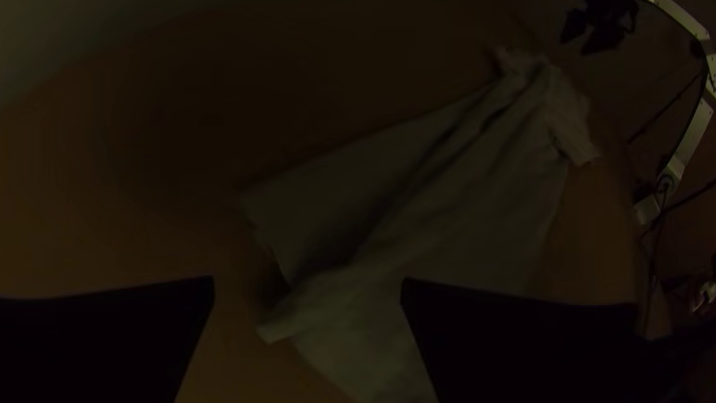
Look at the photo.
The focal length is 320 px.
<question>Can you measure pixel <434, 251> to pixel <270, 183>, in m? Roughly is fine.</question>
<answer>About 0.14 m apart.</answer>
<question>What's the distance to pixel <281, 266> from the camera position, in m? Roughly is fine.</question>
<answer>It's roughly 0.19 m from the lens.</answer>
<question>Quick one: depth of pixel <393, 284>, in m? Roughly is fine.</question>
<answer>Close to 0.22 m.</answer>
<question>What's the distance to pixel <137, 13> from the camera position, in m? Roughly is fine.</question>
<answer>Its depth is about 0.23 m.</answer>
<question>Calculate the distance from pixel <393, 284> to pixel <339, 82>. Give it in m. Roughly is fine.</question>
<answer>About 0.20 m.</answer>
